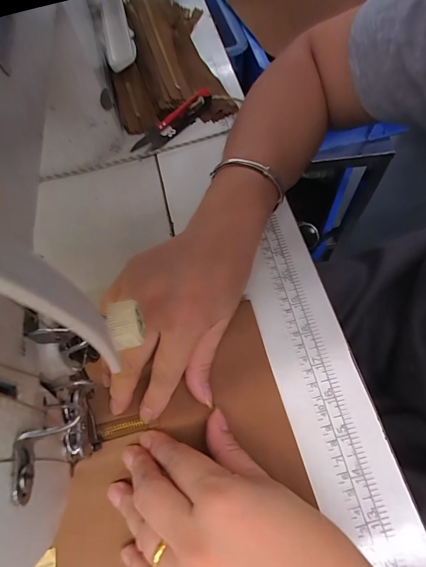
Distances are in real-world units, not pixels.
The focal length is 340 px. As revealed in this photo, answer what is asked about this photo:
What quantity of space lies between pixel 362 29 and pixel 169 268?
240mm

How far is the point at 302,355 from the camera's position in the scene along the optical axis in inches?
10.11

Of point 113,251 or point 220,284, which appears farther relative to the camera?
point 113,251

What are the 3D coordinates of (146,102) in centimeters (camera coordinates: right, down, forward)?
(-7.2, -19.7, 37.3)

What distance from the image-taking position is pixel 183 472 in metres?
0.185

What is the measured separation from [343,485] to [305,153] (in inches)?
10.21

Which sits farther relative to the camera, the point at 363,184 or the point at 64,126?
the point at 363,184

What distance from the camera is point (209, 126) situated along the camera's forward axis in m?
0.365

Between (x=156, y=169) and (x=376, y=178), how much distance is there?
23.16 inches

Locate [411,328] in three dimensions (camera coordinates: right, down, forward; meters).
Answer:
(0.237, 0.053, 0.396)

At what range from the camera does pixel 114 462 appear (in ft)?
0.760

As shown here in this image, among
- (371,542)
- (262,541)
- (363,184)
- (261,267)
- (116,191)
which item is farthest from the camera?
(363,184)

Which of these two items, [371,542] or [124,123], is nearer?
[371,542]

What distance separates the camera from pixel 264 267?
291 millimetres

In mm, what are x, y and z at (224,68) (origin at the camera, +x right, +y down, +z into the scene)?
(20, -363, 575)

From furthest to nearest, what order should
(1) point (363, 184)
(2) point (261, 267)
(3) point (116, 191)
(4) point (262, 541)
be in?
(1) point (363, 184)
(3) point (116, 191)
(2) point (261, 267)
(4) point (262, 541)

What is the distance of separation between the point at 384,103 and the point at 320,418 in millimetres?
255

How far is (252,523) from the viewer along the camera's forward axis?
0.156 metres

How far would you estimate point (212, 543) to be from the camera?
15.3 cm

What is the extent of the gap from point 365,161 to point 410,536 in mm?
680

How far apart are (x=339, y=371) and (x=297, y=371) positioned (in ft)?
0.103

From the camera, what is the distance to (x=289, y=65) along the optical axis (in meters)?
0.306

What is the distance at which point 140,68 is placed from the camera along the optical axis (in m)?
0.386
